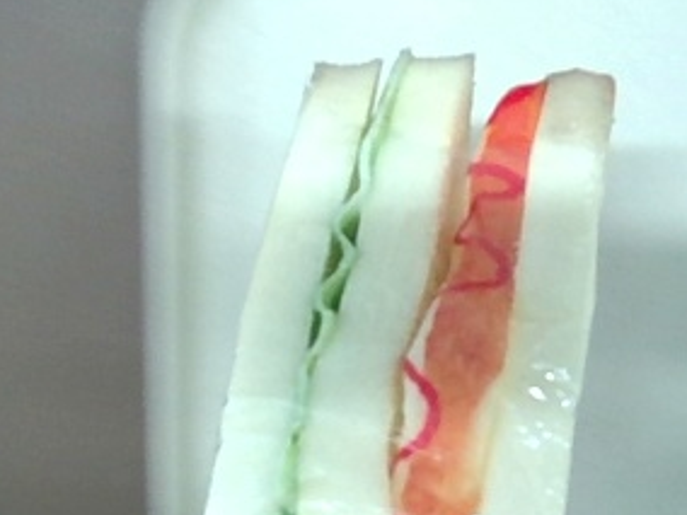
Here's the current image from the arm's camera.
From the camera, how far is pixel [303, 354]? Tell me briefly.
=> Pixel [303, 354] lies at roughly 114 mm from the camera.
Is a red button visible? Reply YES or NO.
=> NO.
